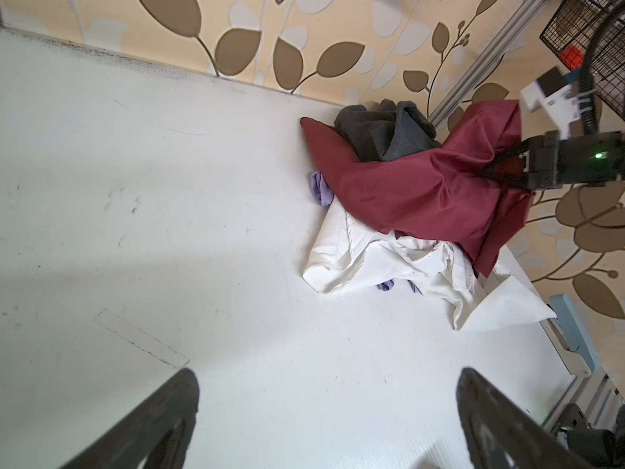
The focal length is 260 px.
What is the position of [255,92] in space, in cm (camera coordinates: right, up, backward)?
(-10.8, 25.4, -51.1)

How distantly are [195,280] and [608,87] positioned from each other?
75.0cm

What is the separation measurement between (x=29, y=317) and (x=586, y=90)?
0.59 metres

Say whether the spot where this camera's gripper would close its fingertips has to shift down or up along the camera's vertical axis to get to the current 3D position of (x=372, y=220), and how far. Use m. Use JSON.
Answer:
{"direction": "up", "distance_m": 0.070}

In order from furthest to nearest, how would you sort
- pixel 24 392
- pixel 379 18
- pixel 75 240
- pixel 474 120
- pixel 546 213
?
pixel 546 213 > pixel 379 18 > pixel 474 120 > pixel 75 240 > pixel 24 392

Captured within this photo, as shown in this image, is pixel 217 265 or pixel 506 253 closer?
pixel 217 265

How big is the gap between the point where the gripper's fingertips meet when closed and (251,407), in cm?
20.2

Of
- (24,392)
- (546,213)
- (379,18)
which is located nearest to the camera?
(24,392)

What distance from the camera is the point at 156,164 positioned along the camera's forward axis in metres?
0.34

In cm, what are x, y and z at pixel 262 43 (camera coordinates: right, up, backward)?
(-9.0, 32.8, -48.6)

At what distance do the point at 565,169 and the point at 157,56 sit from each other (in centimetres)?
61.8

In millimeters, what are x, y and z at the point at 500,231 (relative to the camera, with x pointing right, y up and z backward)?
(305, 4, -403)

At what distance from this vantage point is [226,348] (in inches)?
10.71

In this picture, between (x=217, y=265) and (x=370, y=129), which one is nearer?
(x=217, y=265)

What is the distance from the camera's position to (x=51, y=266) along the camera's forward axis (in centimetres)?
25.0

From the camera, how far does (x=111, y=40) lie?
0.42 metres

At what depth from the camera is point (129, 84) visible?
1.285 ft

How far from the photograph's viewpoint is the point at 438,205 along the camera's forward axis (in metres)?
0.37

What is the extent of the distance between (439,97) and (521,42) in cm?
20.9

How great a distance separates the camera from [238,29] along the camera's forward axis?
1.498ft

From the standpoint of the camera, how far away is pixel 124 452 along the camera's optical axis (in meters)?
0.06

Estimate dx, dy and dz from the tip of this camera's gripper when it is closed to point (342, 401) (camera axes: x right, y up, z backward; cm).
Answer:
(2.9, -12.3, -19.5)

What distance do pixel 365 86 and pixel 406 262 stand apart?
0.45 metres

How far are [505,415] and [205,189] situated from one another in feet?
1.18

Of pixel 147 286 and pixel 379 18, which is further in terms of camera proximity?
pixel 379 18

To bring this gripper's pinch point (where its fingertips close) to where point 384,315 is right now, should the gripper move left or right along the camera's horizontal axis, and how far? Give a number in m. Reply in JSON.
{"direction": "right", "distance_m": 0.099}

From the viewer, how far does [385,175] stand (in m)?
0.37
